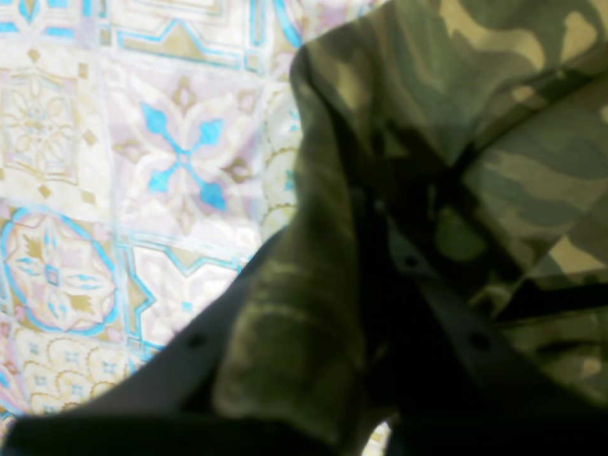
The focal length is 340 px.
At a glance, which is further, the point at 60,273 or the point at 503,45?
the point at 60,273

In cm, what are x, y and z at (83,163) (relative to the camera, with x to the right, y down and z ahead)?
(-11.5, -3.4, 19.8)

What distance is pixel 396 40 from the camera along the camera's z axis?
4.80 inches

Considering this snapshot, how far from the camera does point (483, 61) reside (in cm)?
11.5

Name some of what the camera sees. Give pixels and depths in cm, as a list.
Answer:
- T-shirt (569, 158): 11.4 cm

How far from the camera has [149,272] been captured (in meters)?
0.208

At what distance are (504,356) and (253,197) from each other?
139 mm

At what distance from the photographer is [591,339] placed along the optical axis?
12.8cm

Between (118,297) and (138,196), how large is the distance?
0.218ft

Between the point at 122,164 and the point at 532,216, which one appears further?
the point at 122,164

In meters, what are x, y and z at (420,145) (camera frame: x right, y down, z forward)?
(0.045, -0.032, 0.130)

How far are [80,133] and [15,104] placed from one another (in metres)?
0.042

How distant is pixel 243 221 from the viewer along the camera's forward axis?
18.3cm

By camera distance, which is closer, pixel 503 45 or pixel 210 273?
pixel 503 45

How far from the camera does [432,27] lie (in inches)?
4.61

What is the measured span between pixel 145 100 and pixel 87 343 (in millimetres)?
161

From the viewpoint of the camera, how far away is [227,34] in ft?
0.523

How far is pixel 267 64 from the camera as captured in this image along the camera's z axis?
0.159m
